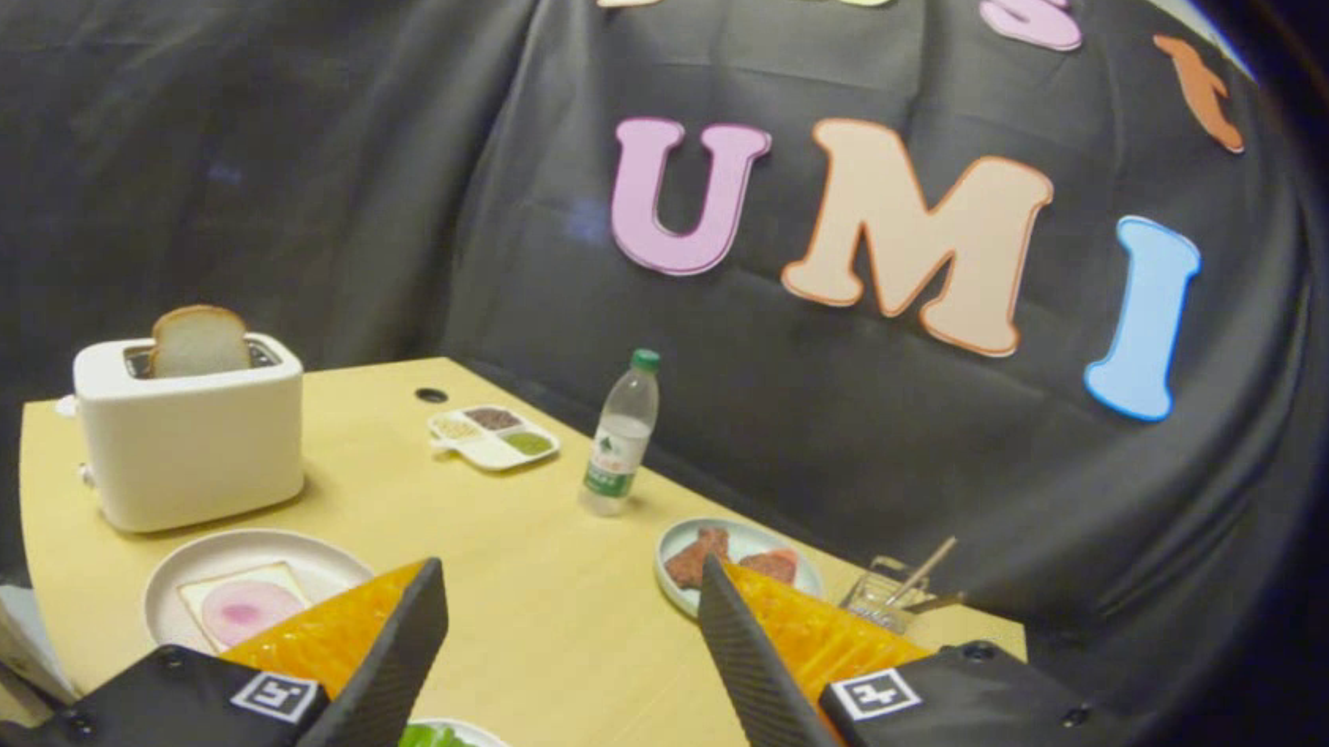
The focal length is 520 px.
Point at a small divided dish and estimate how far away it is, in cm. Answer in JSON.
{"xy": [491, 435], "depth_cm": 72.0}
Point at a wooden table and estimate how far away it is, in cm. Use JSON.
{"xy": [545, 634], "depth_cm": 39.5}
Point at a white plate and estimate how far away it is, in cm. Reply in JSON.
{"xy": [179, 569], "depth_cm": 27.9}
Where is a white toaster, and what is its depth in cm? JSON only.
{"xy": [191, 433], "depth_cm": 33.1}
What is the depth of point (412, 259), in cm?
100.1
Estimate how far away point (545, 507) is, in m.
0.60
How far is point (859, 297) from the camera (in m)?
0.64
